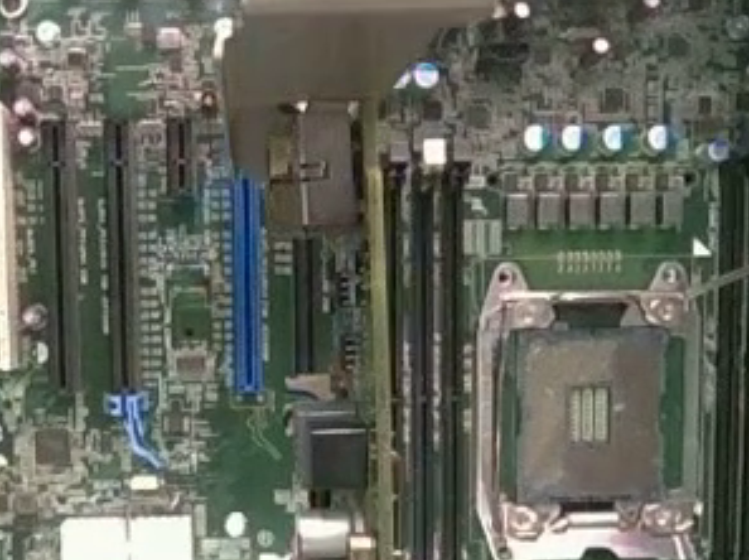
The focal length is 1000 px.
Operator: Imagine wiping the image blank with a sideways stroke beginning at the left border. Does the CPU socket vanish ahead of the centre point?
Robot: no
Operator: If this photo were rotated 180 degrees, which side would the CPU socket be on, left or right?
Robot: left
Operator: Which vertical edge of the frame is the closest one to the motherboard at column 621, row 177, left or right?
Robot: right
